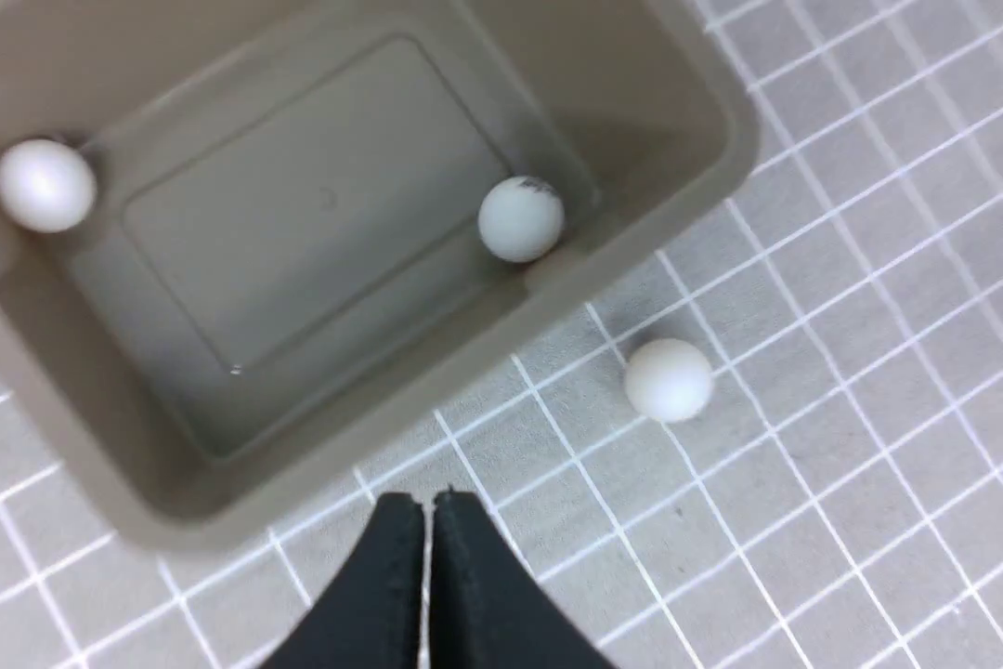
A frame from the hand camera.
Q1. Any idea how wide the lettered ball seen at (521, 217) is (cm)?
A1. Probably around 4 centimeters.

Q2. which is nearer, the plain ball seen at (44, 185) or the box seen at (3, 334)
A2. Going with the box.

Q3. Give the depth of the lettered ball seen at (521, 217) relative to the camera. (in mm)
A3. Estimated at 399 millimeters.

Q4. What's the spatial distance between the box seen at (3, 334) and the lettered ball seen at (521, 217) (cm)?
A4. About 23 centimeters.

